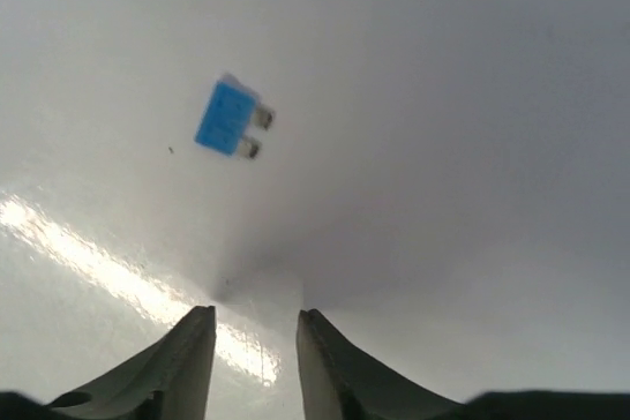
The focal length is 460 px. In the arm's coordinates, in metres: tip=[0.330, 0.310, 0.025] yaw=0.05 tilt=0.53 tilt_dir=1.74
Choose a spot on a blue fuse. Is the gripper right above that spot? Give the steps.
Blue fuse: pixel (233, 109)
Going straight down, the gripper lands at: (250, 303)
Gap right in the image ~ -0.004 m
Gap up in the image ~ 0.065 m
Image right, in the arm's axes = (cos(yaw), sin(yaw)) = (cos(0.05), sin(0.05)) = (0.999, 0.050)
Image up, in the arm's axes = (-sin(yaw), cos(yaw)) = (-0.050, 0.999)
Move = gap right * image right + gap up * image up = -0.004 * (0.999, 0.050) + 0.065 * (-0.050, 0.999) = (-0.007, 0.065) m
New position = tip + move = (0.330, 0.310) + (-0.007, 0.065) = (0.323, 0.375) m
Distance to move = sqrt((-0.007)**2 + 0.065**2) = 0.065 m
Lined up (within 0.02 m)? 0.065 >= 0.02, so no
